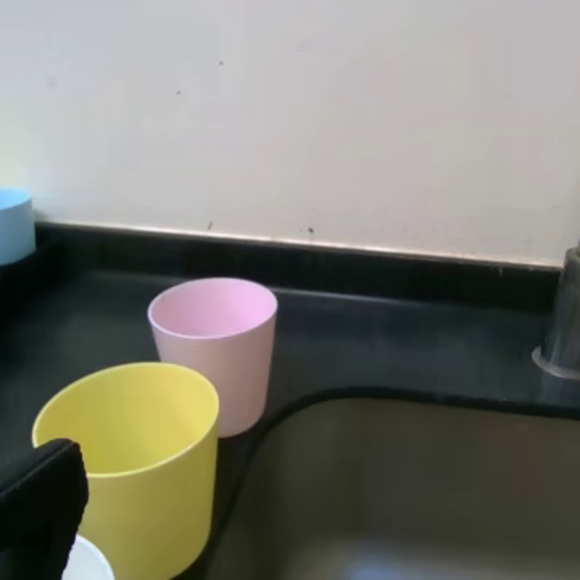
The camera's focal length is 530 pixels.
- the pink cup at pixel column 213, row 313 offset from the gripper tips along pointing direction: 22.5cm
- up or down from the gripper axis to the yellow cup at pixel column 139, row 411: down
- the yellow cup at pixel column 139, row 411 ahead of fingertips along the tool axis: 12.9cm
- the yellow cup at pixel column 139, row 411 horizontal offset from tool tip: left 10.5cm
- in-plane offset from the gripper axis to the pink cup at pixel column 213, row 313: left 9.1cm / down 10.1cm
